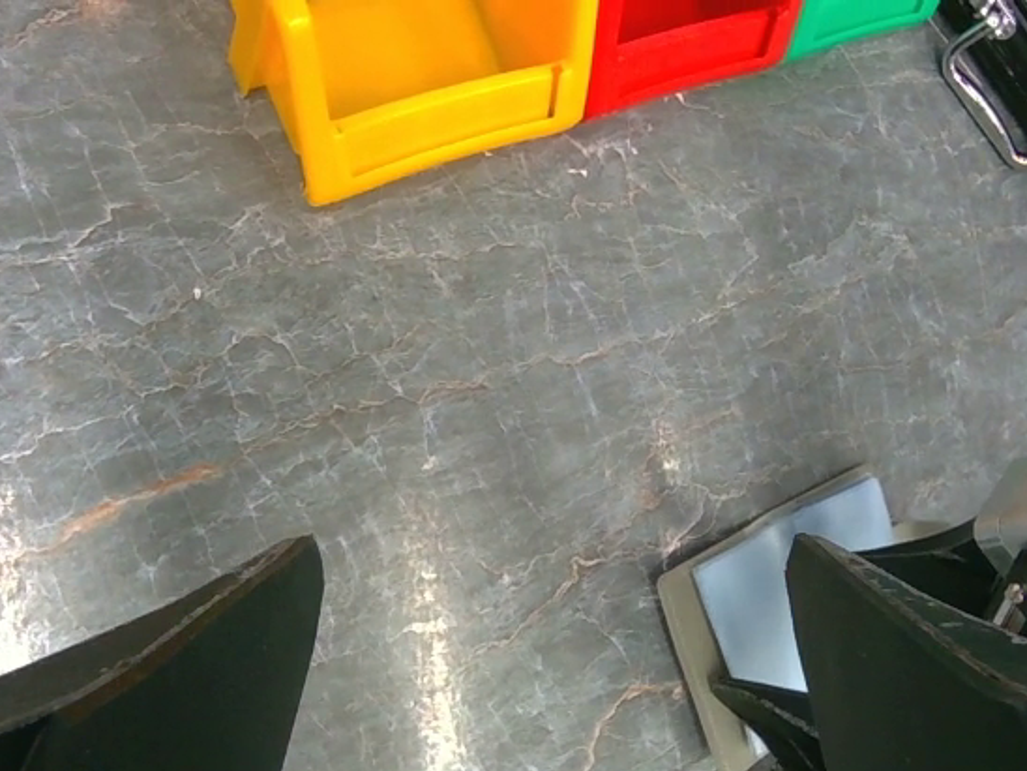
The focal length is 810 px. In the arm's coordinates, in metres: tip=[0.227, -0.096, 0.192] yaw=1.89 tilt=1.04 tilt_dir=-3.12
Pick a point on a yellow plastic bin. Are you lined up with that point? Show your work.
Yellow plastic bin: pixel (454, 104)
Going straight down, the gripper lands at: (344, 539)
Error right in the image: about 0.026 m
Error up in the image: about 0.157 m
Image right, in the arm's axes = (cos(yaw), sin(yaw)) = (cos(1.89), sin(1.89)) = (-0.314, 0.949)
Image up, in the arm's axes = (-sin(yaw), cos(yaw)) = (-0.949, -0.314)
Move = error right * image right + error up * image up = 0.026 * (-0.314, 0.949) + 0.157 * (-0.949, -0.314) = (-0.157, -0.025) m
Target = tip + move = (0.227, -0.096) + (-0.157, -0.025) = (0.070, -0.121) m
Length of the move = sqrt((-0.157)^2 + (-0.025)^2) = 0.159 m
Lined up (within 0.02 m)? 0.159 >= 0.02, so no
